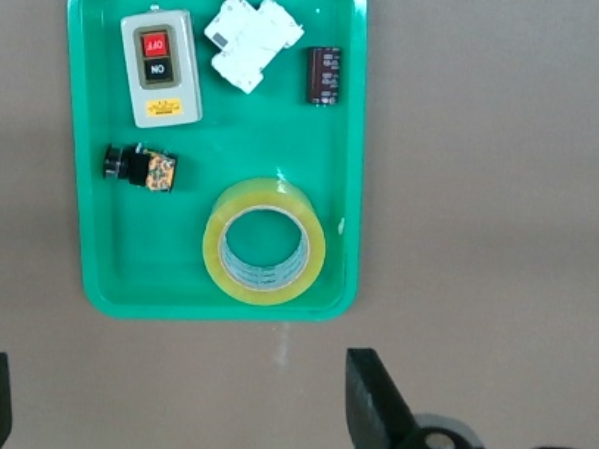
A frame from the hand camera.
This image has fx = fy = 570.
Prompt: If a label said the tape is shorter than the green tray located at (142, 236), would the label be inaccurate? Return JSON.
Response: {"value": "no"}

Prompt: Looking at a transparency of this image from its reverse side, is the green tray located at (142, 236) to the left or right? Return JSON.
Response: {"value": "right"}

